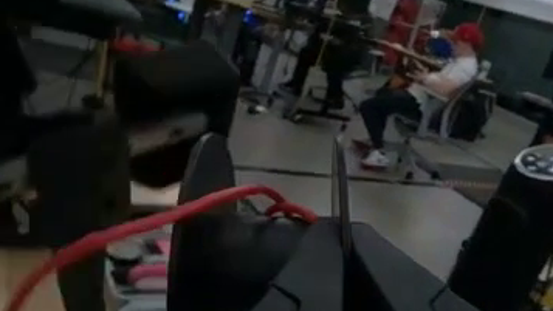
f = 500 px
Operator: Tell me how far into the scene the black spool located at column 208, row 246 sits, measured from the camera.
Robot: 0.1 m.
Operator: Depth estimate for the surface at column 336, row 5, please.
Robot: 4.2 m.
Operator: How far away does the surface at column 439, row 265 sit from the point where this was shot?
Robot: 2.6 m.
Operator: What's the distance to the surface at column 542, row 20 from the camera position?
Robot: 4.7 m.
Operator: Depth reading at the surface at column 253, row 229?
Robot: 0.1 m.
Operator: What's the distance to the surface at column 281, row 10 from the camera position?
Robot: 4.2 m.
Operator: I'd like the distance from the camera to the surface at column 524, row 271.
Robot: 0.9 m.
